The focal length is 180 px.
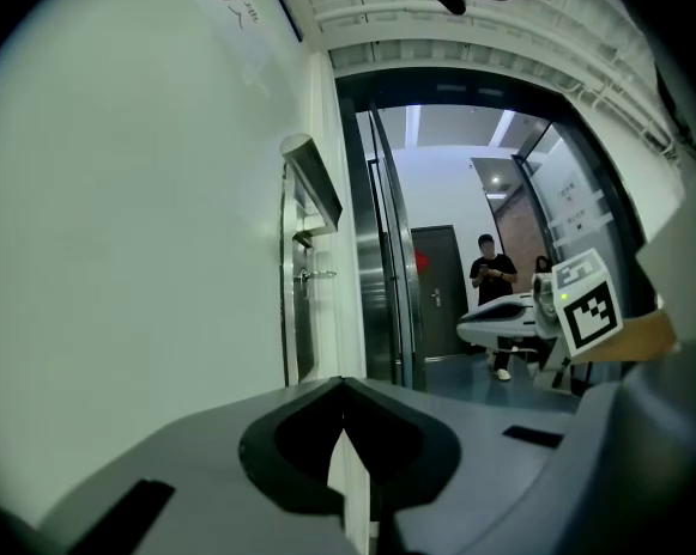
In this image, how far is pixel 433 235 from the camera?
3.17 meters

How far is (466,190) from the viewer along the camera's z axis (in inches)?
124.90

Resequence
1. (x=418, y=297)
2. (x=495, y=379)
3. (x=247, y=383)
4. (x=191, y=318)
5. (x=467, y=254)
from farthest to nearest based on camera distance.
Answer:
(x=467, y=254) > (x=495, y=379) > (x=418, y=297) > (x=247, y=383) > (x=191, y=318)

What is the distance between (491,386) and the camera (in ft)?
4.95

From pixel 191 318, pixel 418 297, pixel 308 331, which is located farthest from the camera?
pixel 418 297

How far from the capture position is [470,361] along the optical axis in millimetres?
2379

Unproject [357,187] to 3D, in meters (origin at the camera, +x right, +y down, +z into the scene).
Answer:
(0.036, -0.328, 0.620)

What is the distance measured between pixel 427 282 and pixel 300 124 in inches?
124.75

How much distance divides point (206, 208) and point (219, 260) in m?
0.04

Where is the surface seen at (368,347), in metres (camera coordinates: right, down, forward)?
(0.061, 0.205, 0.506)

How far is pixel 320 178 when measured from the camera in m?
0.14

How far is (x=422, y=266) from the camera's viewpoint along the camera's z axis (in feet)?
10.24

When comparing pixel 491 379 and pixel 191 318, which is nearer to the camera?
pixel 191 318

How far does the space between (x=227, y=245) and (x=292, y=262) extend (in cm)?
8.2

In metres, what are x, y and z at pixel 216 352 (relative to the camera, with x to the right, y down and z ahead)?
(-0.087, 0.049, 0.097)

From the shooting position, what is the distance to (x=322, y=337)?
0.25 m

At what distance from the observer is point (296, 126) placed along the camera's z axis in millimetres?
267

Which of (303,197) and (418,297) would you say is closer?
(303,197)

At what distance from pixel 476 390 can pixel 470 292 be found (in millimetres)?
1804

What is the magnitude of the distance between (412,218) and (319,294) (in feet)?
11.45

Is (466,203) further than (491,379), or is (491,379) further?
(466,203)

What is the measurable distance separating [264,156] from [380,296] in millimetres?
458

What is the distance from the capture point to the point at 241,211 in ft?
0.45
